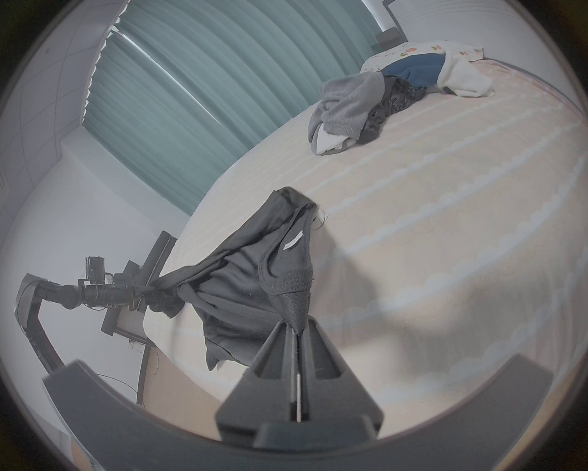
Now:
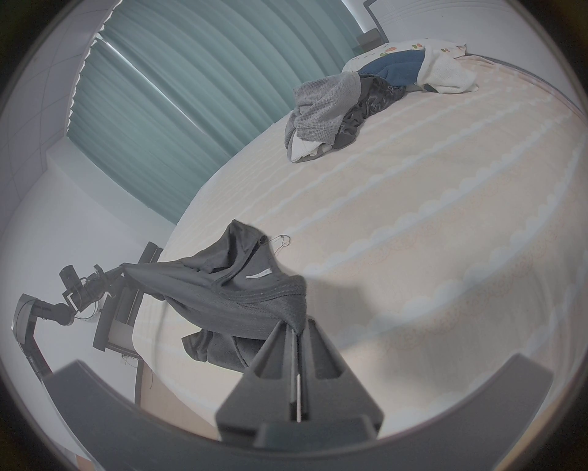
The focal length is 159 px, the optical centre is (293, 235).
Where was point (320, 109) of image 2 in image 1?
[347, 105]
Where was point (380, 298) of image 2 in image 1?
[405, 275]
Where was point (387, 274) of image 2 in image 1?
[411, 254]
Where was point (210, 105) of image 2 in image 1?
[229, 98]
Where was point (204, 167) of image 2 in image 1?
[221, 159]
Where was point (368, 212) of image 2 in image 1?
[393, 201]
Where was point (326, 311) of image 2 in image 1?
[354, 287]
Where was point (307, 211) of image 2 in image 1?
[334, 199]
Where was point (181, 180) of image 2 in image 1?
[198, 171]
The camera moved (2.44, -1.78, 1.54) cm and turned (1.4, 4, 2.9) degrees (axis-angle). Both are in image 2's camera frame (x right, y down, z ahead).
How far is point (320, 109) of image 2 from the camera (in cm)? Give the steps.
Same point in image 1: (347, 105)
Lens distortion: too large to triangulate
Depth ≈ 25.2 cm
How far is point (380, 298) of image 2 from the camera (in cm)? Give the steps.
Same point in image 1: (405, 275)
Lens distortion: too large to triangulate
Depth ≈ 11.9 cm
